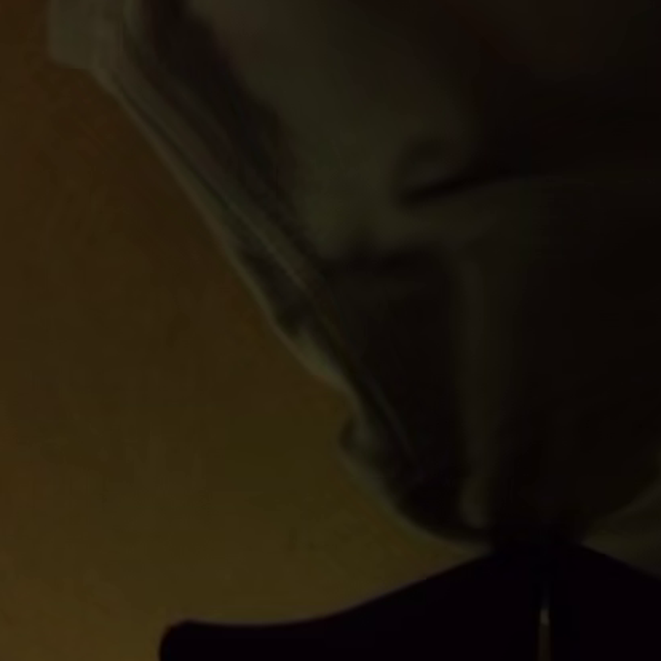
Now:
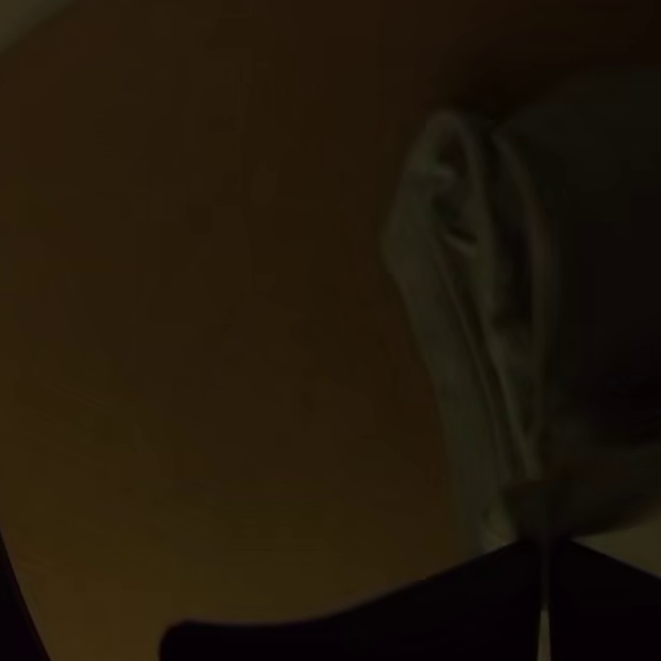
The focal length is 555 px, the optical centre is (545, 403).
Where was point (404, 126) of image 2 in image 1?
out of view
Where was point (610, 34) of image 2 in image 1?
out of view
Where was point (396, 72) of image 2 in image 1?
out of view
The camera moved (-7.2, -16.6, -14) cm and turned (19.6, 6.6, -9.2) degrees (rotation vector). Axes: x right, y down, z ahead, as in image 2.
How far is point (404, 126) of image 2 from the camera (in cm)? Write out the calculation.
In image 1: out of view, so can't triangulate
Estimated depth ~ 21.4 cm
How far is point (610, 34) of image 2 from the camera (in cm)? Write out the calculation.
In image 1: out of view, so can't triangulate
Estimated depth ~ 22.4 cm
